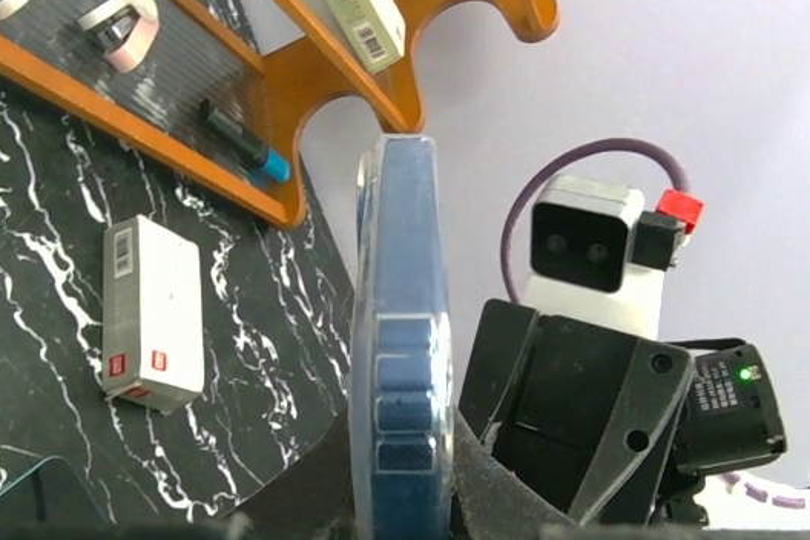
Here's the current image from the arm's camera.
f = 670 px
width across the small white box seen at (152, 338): 6 centimeters
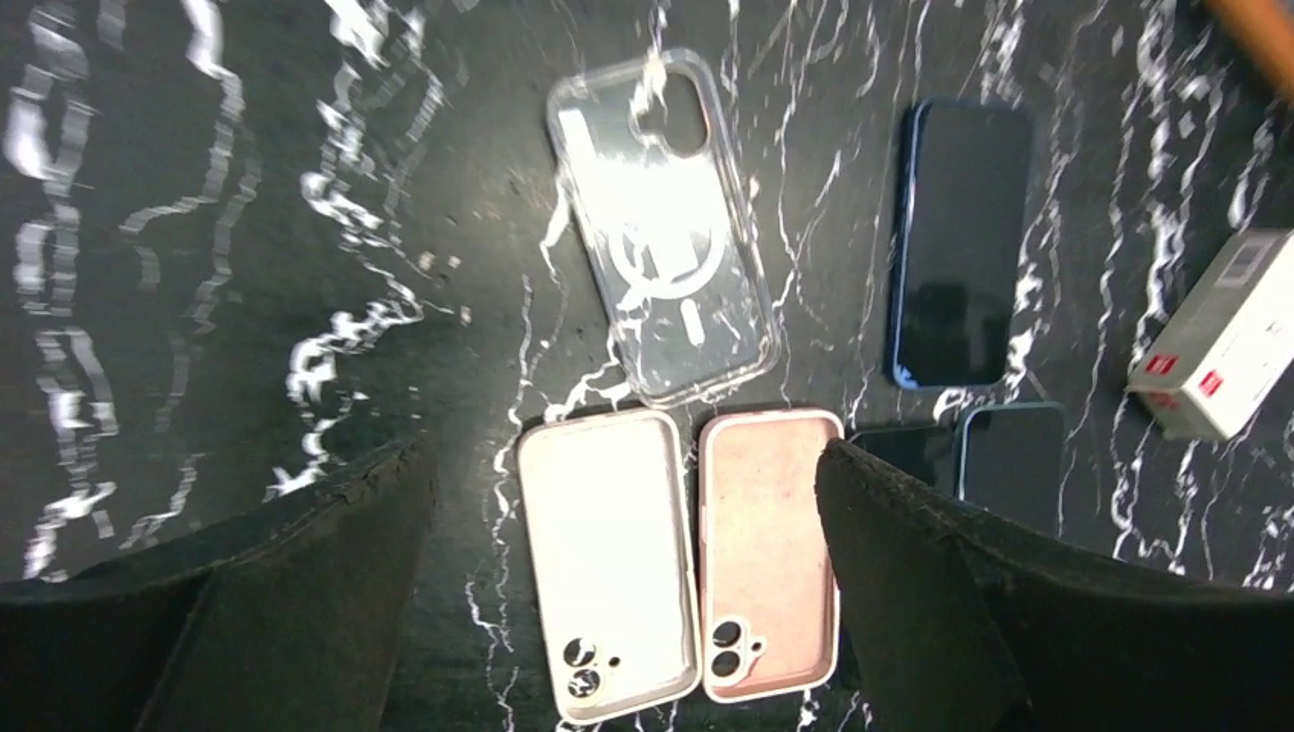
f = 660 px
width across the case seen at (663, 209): 8 centimeters
